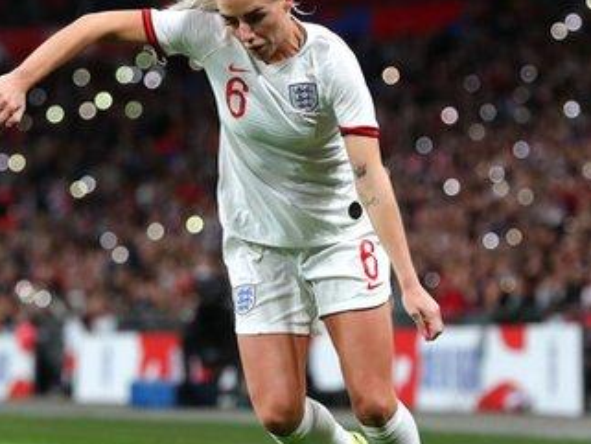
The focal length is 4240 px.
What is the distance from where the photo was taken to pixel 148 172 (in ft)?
250

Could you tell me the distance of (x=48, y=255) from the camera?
69.6 metres

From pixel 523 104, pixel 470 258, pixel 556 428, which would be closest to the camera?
pixel 556 428

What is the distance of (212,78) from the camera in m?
16.1

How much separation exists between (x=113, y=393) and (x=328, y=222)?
38572 millimetres

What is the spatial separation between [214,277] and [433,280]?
103 inches

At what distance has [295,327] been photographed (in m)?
16.5

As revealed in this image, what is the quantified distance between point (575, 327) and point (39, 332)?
57.0 ft

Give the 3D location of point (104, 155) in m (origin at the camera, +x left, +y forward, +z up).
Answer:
(3.61, 79.80, 1.25)

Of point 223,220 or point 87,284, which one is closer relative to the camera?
point 223,220

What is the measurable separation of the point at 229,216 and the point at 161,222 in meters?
52.6

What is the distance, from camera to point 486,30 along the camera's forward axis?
69.8m

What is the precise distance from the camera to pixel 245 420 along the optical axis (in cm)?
4319

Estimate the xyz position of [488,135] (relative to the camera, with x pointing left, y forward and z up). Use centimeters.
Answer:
(-276, 6051, 124)

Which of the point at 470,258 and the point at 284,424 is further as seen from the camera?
the point at 470,258

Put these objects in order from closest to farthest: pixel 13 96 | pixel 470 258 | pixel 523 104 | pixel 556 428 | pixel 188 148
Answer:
pixel 13 96
pixel 556 428
pixel 470 258
pixel 523 104
pixel 188 148

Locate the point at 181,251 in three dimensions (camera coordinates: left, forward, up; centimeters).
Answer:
(166, 6149, -43)

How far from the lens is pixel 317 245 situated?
1627 cm

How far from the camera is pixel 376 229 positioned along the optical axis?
50.4 feet

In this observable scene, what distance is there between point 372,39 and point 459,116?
49.3 feet

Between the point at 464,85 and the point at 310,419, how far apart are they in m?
49.4

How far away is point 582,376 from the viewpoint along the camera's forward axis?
42700mm

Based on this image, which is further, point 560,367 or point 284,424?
point 560,367
